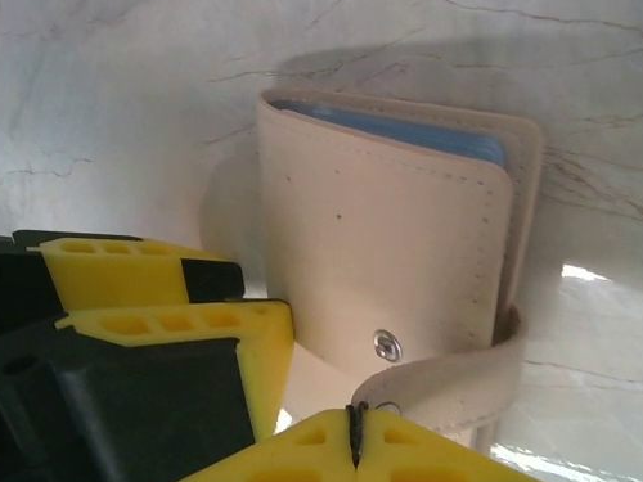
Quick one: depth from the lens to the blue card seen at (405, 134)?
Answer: About 0.114 metres
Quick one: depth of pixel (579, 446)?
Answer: About 0.130 metres
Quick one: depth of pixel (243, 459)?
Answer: About 0.072 metres
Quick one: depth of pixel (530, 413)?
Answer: About 0.135 metres
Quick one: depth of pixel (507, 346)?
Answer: About 0.106 metres
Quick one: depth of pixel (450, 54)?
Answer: About 0.112 metres
